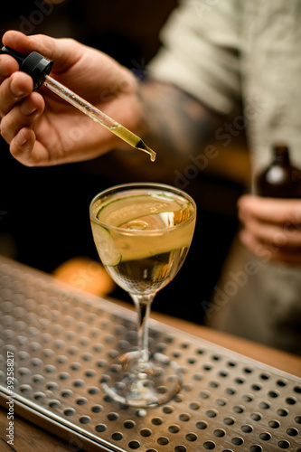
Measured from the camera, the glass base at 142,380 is 54 centimeters away.
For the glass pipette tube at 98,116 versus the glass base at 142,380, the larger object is the glass pipette tube.
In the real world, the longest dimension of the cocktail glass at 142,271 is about 16 centimeters.
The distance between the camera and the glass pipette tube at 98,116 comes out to 45 centimeters.
